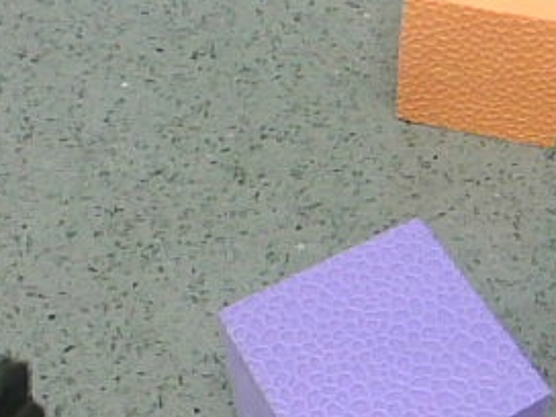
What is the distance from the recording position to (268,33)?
1.300ft

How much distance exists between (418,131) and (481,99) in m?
0.028

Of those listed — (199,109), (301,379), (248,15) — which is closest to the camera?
(301,379)

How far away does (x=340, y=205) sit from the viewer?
0.343 m

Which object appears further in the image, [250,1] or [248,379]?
[250,1]

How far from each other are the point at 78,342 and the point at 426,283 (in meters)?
0.119

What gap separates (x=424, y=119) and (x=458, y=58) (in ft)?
0.115

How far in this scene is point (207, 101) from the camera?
0.376 meters

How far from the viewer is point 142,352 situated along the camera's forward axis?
312mm

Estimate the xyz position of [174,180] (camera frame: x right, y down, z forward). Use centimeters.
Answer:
(-3.5, -1.0, 35.3)

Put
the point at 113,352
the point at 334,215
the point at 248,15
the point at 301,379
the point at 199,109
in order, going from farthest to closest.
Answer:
the point at 248,15 > the point at 199,109 > the point at 334,215 > the point at 113,352 > the point at 301,379

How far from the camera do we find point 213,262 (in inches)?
13.03

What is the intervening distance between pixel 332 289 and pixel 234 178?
0.354ft

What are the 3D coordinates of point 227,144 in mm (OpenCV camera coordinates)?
(-18, -23, 362)

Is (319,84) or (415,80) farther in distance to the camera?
(319,84)

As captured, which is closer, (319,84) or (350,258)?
(350,258)

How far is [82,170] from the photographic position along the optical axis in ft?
1.175

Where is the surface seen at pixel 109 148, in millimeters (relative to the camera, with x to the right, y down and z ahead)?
(-59, -21, 364)

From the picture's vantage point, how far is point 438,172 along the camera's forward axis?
1.146ft

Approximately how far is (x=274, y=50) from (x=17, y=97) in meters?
0.096

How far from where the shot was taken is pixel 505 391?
232 mm

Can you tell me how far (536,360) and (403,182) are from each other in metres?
0.080

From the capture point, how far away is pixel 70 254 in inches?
13.24
